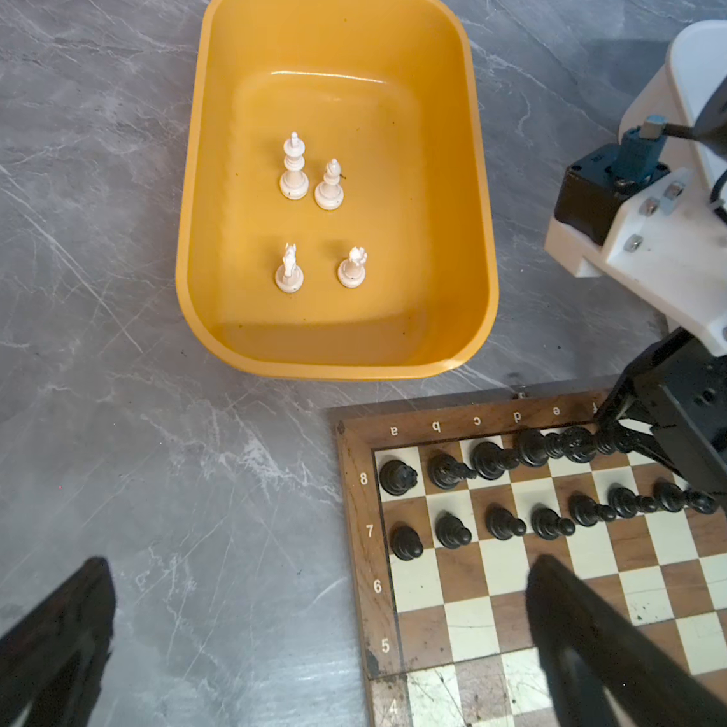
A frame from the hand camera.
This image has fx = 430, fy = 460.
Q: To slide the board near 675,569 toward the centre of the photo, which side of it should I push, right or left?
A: right
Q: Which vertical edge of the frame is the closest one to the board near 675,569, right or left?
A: right
